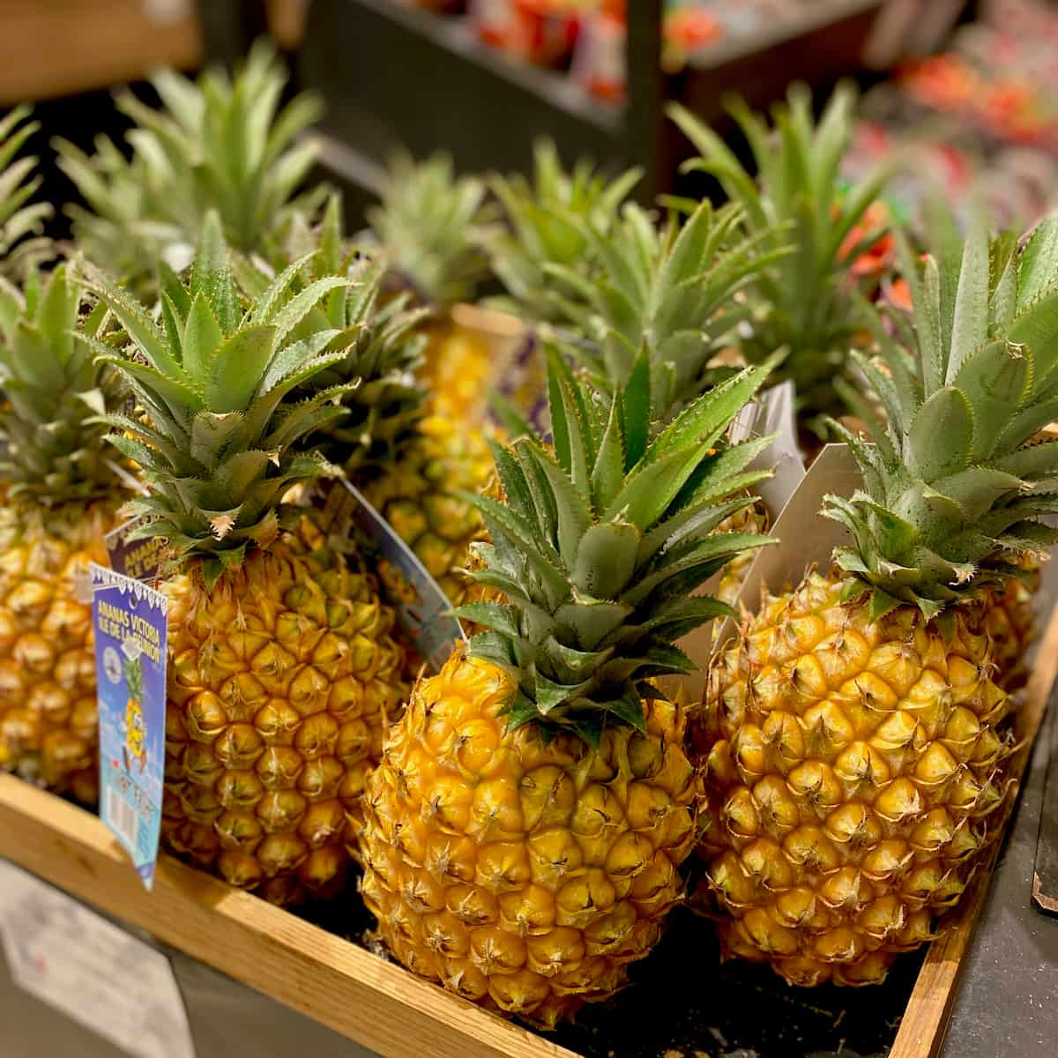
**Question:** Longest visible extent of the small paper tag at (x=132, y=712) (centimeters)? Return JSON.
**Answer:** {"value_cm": 10.8}

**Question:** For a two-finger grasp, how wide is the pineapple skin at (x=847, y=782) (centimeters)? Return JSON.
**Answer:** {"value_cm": 10.0}

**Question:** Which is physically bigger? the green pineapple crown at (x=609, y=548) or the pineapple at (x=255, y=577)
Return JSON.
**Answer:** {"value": "pineapple"}

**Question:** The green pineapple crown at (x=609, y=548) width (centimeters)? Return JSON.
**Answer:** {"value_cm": 8.5}

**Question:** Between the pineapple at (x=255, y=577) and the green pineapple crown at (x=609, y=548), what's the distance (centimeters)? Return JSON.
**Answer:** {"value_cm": 14.1}

